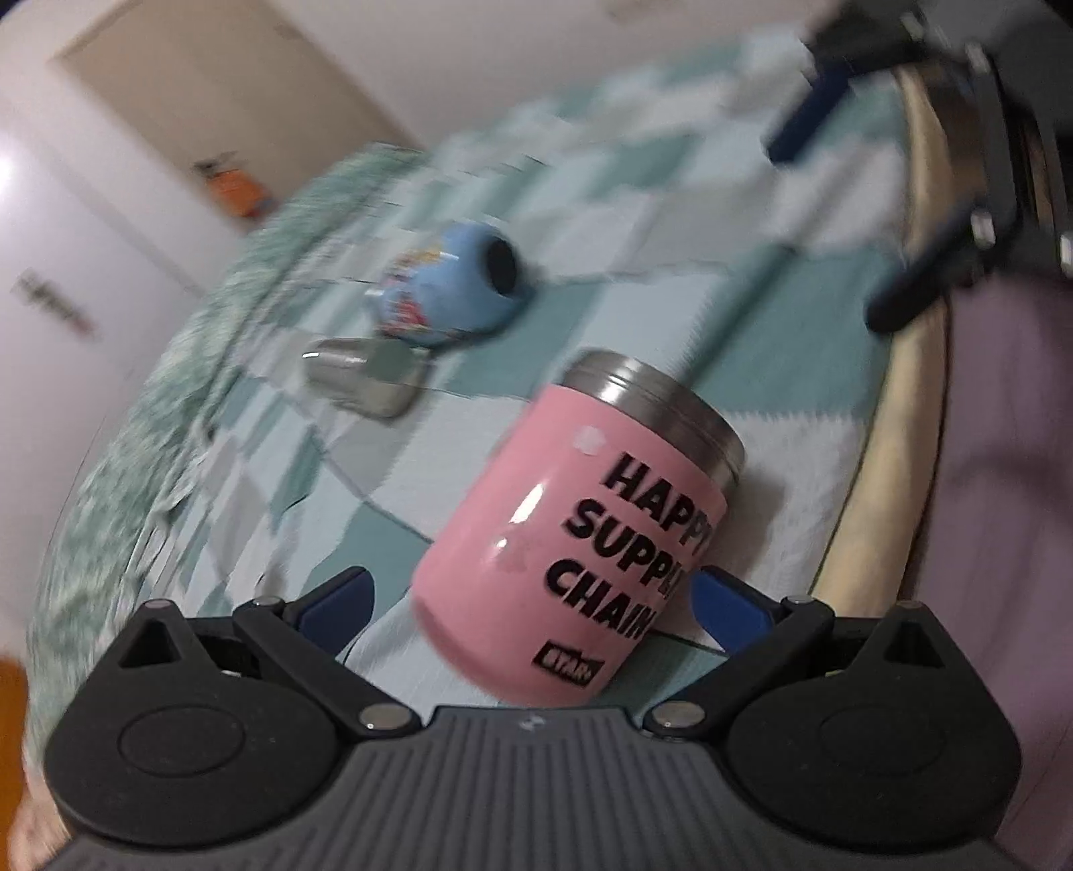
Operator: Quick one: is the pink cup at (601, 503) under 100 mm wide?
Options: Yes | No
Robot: Yes
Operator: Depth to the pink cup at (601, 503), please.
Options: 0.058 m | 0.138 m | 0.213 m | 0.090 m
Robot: 0.138 m
